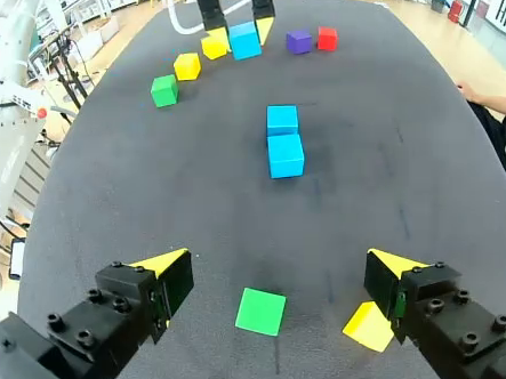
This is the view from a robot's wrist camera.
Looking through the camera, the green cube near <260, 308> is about 14.3 centimeters away.
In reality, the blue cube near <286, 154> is 3.1 centimeters wide.
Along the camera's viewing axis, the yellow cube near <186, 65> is 30.4 centimeters out.
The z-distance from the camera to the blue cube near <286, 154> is 21.6 centimeters.
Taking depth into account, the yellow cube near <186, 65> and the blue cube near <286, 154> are 21.6 centimeters apart.
